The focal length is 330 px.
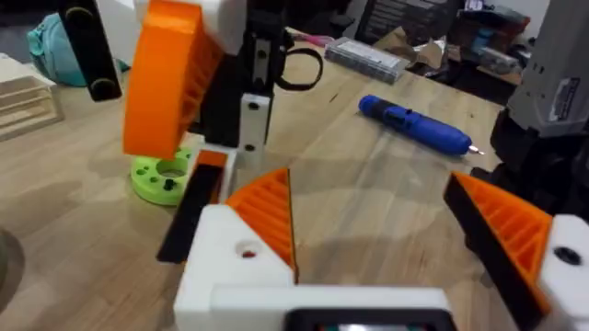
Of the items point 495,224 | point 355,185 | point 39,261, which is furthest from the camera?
point 355,185

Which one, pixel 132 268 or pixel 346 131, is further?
pixel 346 131

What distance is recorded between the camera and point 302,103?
0.63 m

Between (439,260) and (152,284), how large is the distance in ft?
1.00

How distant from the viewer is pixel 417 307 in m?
0.08

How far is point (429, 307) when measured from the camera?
83 mm

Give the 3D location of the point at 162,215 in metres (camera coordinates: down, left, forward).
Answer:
(0.049, 0.136, 0.352)

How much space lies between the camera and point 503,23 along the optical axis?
1.61 m

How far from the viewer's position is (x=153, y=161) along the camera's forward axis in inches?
15.22

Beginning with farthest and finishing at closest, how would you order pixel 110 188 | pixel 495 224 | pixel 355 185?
pixel 355 185, pixel 110 188, pixel 495 224

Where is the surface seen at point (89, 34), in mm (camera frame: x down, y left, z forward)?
(-111, 166, 275)

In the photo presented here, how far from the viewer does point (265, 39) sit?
19.8cm

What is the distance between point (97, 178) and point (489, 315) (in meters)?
0.44

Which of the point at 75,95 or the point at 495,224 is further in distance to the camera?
the point at 75,95

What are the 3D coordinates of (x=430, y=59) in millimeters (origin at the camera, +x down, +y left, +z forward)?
(-496, -626, 1514)

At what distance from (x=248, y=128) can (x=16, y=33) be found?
1403 mm

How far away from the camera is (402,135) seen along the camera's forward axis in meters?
0.61

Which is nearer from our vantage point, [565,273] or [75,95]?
[565,273]

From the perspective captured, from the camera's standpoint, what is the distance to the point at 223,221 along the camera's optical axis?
12.3 cm

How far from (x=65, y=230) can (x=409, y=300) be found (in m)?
0.34

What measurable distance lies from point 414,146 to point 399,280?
0.988ft

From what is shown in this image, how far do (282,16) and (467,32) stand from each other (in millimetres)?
1831

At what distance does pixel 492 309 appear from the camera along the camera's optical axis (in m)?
0.35
